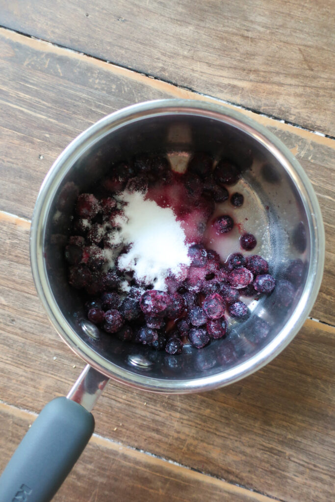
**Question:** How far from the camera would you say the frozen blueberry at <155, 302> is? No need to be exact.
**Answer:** 10 inches

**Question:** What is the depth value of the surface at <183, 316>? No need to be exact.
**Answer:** 11 inches

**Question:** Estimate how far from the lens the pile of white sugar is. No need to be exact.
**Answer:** 11 inches

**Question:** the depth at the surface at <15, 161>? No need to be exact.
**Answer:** 11 inches

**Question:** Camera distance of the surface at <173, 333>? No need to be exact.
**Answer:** 11 inches

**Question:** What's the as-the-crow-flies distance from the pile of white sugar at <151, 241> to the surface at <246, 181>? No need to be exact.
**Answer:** 3 inches

